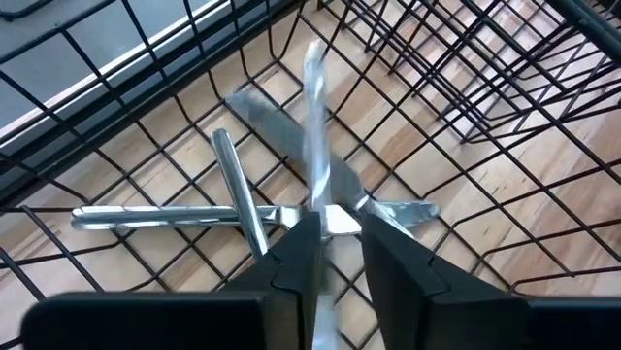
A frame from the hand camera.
Q: Which is closer: the surface at [388, 127], the surface at [82, 166]?
A: the surface at [82, 166]
Q: How distant is the surface at [507, 118] from the surface at [303, 39]? I need it in cm. No need to be exact. Don't use digits.
A: seventeen centimetres
Q: does the surface at [507, 118] sit further than 50 centimetres away from the lens
Yes or no?
A: no
